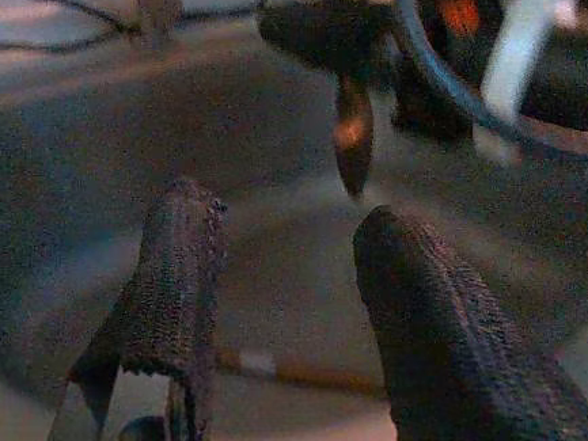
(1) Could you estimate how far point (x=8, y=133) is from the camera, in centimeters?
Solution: I'd say 35.7cm.
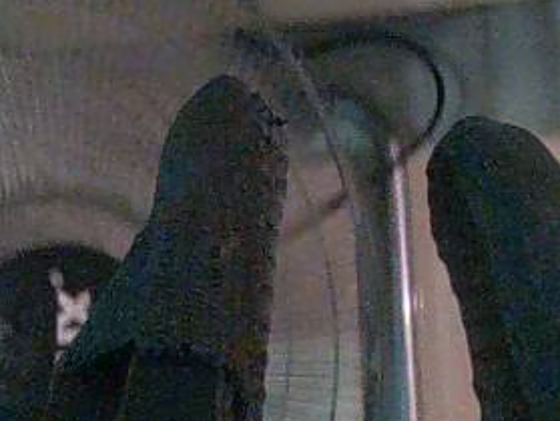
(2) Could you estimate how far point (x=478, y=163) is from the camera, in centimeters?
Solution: I'd say 8.9cm.
